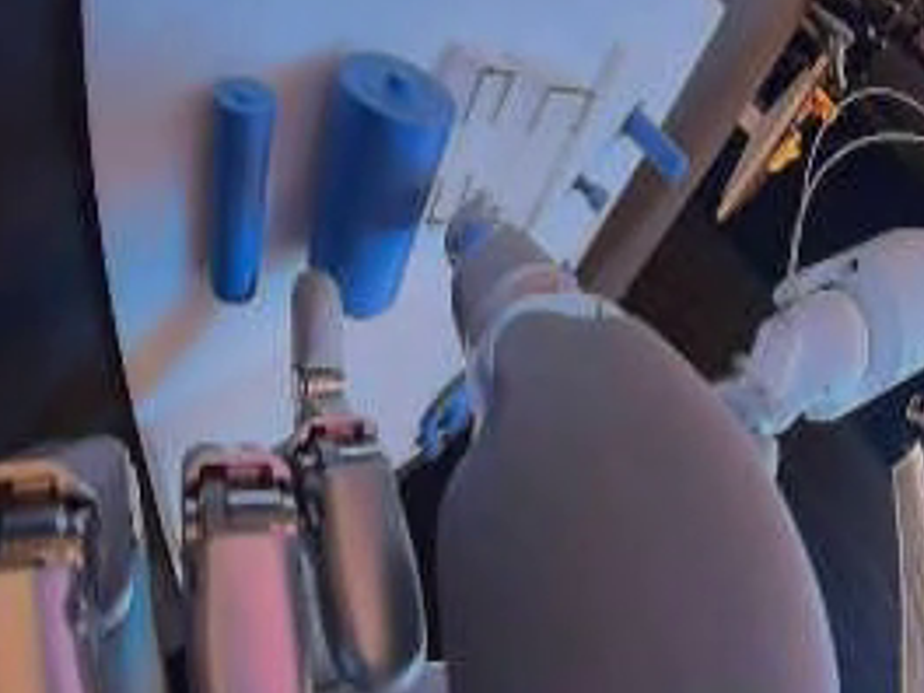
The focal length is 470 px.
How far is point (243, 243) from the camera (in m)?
0.114
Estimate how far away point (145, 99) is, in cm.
8.6
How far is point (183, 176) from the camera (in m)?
0.106
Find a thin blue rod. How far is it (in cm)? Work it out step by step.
Pixel: (243, 187)
Opposite edges: (235, 303), (244, 82)
Size in pixels = √((244 - 235)² + (303 - 82)²) = 221 px
Physical size ≈ 4.9 cm
Depth = focal length × physical size / size in pixels = 470 × 4.9 / 221 = 10.4 cm
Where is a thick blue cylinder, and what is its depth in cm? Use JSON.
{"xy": [379, 180], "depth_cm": 11.8}
